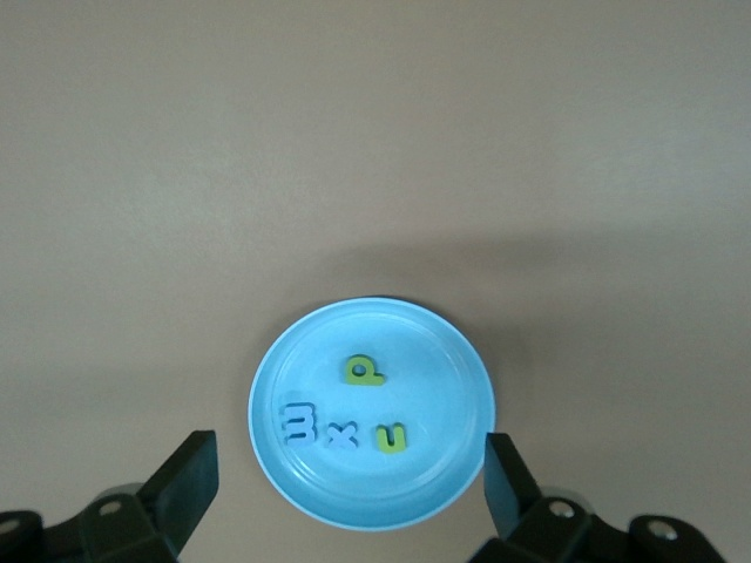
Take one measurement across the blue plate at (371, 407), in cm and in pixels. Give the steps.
Real size ≈ 20.1 cm
Edges: (334, 525), (406, 301)
Size in the image = √((406 − 334)² + (525 − 301)²) = 235 px
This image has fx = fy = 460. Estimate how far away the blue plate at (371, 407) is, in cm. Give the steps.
Distance from the camera = focal length × real size ÷ size in the image = 460 × 20.1 ÷ 235 = 39.3 cm
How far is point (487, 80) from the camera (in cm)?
36.1
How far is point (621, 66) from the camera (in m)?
0.361
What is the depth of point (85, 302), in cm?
37.8
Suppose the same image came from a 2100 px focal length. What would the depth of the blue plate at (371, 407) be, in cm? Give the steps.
Distance from the camera = focal length × real size ÷ size in the image = 2100 × 20.1 ÷ 235 = 179.6 cm
